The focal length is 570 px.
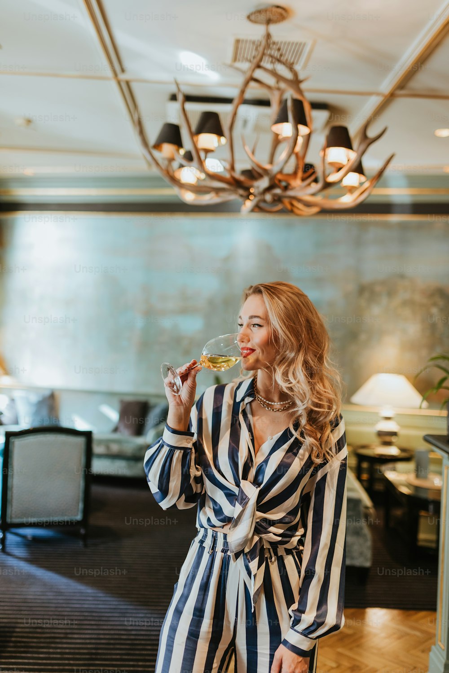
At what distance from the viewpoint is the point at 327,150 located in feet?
10.9

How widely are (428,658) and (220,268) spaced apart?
4.52 meters

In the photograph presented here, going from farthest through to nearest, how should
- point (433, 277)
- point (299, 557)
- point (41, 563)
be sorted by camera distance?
1. point (433, 277)
2. point (41, 563)
3. point (299, 557)

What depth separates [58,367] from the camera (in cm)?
679

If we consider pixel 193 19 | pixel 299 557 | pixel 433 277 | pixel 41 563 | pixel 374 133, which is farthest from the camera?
pixel 433 277

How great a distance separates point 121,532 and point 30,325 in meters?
3.36

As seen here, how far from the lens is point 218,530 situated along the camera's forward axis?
1395mm

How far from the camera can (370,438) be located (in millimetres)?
6199

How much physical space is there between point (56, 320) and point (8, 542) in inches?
128

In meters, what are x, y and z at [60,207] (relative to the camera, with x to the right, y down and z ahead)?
(-1.96, -1.54, 6.78)

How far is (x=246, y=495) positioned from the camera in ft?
4.38

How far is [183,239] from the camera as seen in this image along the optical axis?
6551mm

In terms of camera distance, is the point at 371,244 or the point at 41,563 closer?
the point at 41,563

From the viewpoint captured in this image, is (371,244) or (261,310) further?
(371,244)

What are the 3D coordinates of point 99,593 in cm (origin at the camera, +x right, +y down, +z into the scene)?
(-72, 149, 330)

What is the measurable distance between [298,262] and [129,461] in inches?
111

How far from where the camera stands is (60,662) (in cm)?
260

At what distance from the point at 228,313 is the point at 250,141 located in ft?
6.82

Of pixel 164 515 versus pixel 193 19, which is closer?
pixel 193 19

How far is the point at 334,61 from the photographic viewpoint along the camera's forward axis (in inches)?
138

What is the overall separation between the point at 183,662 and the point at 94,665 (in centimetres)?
157

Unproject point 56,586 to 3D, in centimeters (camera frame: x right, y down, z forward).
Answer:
(-99, 148, 337)

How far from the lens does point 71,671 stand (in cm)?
252
